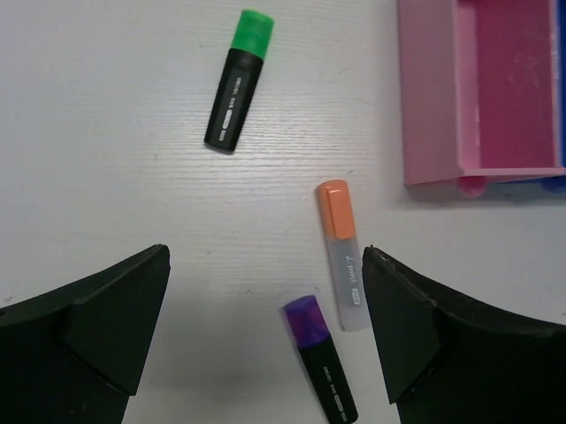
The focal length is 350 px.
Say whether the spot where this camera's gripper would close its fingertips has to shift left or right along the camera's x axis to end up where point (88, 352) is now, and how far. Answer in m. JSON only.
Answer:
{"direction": "left", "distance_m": 0.043}

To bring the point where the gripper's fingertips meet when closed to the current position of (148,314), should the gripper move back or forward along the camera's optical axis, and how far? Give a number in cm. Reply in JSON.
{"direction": "back", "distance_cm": 2.3}

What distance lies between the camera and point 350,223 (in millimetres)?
261

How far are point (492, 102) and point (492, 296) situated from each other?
0.163 meters

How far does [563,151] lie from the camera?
0.233m

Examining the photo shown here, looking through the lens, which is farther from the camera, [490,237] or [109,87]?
[490,237]

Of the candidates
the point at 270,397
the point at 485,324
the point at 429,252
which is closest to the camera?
the point at 485,324

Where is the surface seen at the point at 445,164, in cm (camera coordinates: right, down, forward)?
(11.3, -3.4, 23.1)

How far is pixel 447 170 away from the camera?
9.01 inches

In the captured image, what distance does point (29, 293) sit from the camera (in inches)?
9.62

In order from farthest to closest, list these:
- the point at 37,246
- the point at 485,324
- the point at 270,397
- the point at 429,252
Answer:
the point at 429,252 > the point at 270,397 > the point at 37,246 > the point at 485,324

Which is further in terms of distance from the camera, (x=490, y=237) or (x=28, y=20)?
(x=490, y=237)

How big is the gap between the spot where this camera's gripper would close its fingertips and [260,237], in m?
0.119

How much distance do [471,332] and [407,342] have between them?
0.034 meters

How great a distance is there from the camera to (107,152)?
25.3 centimetres

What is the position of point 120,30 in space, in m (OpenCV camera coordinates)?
(-0.116, -0.137, 0.255)

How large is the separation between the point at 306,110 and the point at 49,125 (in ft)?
0.625

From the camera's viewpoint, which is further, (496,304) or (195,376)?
(496,304)

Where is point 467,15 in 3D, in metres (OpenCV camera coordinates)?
(0.163, -0.170, 0.292)

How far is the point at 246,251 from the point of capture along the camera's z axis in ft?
0.876

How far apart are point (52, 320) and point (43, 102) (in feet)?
0.768

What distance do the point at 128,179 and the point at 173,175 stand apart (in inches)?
1.29

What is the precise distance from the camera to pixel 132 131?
256 millimetres

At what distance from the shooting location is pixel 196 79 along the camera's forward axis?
263 mm

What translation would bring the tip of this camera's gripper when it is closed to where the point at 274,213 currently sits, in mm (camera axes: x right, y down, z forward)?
(4, -18, 121)

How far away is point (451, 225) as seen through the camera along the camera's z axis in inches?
11.49

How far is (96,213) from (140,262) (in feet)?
0.511
